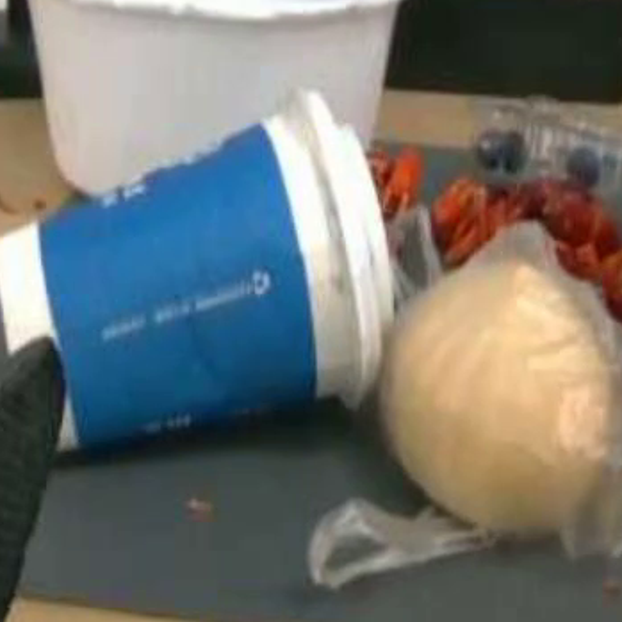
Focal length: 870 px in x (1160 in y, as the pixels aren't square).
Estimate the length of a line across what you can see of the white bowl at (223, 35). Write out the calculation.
Actual size: about 19.1 cm
Edge pixels: (41, 72), (399, 1)
Size in the image = sqrt((399 - 41)^2 + (72 - 1)^2) = 365 px
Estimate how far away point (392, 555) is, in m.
0.261
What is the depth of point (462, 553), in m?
0.269
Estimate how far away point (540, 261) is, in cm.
29.3
